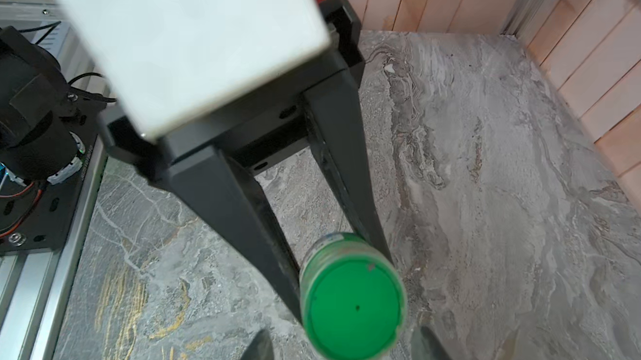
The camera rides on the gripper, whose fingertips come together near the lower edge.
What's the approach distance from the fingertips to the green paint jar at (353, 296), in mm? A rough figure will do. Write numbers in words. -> eight millimetres
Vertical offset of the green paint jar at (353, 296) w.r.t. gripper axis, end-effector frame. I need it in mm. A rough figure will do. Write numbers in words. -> up eleven millimetres
